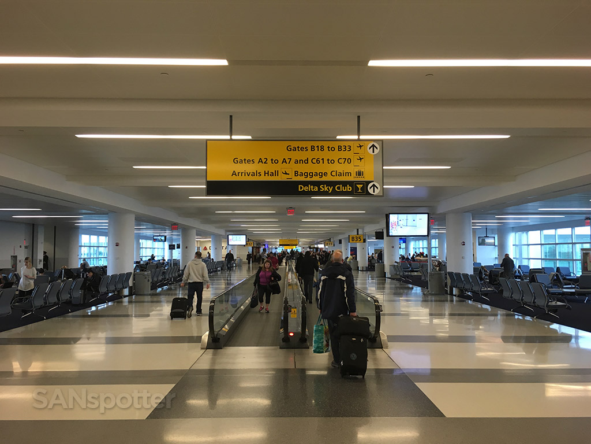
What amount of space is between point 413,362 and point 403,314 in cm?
587

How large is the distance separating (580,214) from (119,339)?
23.6 m

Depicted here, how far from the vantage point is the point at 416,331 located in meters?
9.72

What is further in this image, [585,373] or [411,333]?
[411,333]

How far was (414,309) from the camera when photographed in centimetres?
1377

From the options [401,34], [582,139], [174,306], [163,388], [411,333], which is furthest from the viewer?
[174,306]

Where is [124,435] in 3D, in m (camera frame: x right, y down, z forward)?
(-1.73, 2.16, 4.16)

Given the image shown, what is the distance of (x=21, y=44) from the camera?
4.22 meters

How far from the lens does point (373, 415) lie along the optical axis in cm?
464

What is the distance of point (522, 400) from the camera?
16.7 feet

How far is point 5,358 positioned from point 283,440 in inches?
232

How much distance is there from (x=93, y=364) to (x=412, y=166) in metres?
8.26

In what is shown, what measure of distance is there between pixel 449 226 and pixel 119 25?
57.6 feet

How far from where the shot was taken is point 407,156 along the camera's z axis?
958 centimetres

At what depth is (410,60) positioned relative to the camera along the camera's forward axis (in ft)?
15.2

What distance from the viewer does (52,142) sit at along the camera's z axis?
8102mm

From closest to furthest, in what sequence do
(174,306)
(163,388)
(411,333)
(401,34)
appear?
(401,34)
(163,388)
(411,333)
(174,306)

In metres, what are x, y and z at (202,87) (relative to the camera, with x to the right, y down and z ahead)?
(-1.21, -1.76, 5.37)

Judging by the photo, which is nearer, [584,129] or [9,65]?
[9,65]

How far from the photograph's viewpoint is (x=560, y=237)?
1168 inches

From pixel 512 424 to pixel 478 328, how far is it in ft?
20.3

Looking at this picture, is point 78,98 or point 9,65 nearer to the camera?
point 9,65

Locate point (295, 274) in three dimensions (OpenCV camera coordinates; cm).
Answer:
(-1, 213, 1658)
